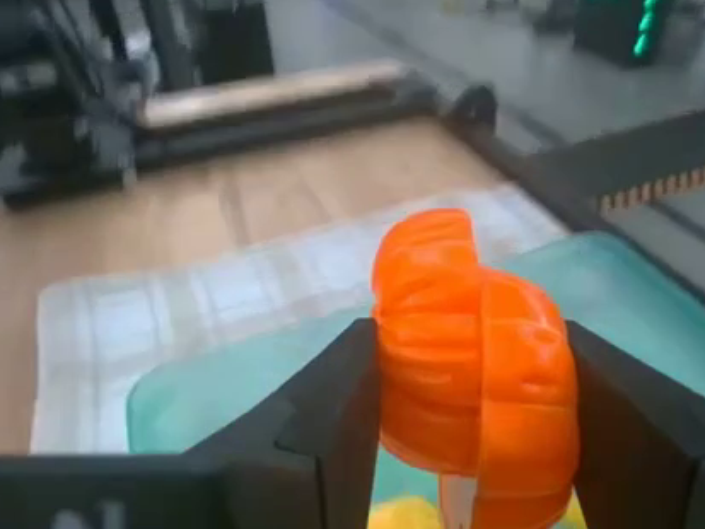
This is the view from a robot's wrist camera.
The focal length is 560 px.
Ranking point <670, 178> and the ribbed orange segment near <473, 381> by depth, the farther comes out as point <670, 178>.
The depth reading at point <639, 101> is 2.66 metres.
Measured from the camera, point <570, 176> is 2.14 metres away.
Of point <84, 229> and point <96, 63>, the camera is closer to point <84, 229>.
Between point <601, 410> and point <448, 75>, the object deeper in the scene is point <448, 75>.
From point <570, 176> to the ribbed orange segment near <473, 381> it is 2.26 metres.
